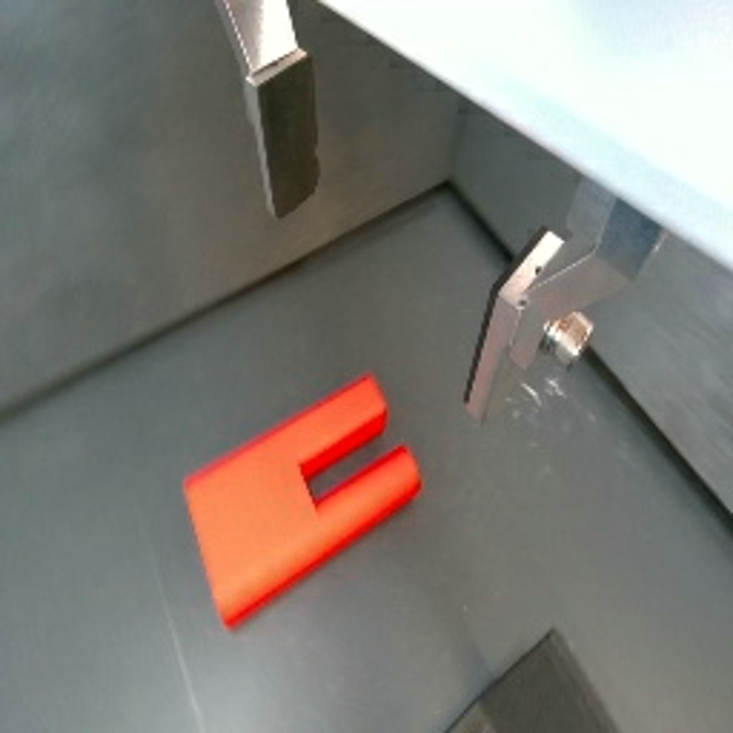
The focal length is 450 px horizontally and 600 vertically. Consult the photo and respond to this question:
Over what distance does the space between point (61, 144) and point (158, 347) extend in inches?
3.58

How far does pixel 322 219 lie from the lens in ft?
0.943

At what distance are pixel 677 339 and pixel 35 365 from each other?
0.343 meters

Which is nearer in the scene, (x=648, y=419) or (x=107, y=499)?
(x=107, y=499)

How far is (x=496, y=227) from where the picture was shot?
302 mm

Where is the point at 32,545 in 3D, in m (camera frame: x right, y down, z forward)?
(-0.154, 0.064, 0.209)

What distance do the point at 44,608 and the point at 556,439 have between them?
0.855 feet

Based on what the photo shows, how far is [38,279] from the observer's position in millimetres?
228

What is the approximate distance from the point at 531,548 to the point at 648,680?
62mm

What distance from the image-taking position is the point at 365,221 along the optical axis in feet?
0.988

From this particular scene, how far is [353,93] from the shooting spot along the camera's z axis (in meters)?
0.284

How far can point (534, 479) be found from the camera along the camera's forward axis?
236mm

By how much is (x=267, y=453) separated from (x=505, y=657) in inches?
5.07

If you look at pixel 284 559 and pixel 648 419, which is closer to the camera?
pixel 284 559

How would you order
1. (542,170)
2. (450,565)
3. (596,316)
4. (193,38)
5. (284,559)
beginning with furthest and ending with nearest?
(542,170), (596,316), (193,38), (450,565), (284,559)

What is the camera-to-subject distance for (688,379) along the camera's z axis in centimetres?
23.5

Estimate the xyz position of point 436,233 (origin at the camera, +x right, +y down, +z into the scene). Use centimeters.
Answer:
(5.5, -7.0, 31.3)

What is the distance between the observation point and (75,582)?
0.203 meters

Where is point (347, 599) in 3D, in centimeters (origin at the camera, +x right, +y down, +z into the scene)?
(-0.5, 8.1, 20.6)

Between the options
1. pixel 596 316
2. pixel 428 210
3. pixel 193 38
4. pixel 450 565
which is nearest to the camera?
pixel 450 565

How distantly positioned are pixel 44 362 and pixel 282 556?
0.153m

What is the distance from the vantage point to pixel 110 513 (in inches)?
8.56

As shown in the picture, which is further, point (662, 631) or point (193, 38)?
point (193, 38)
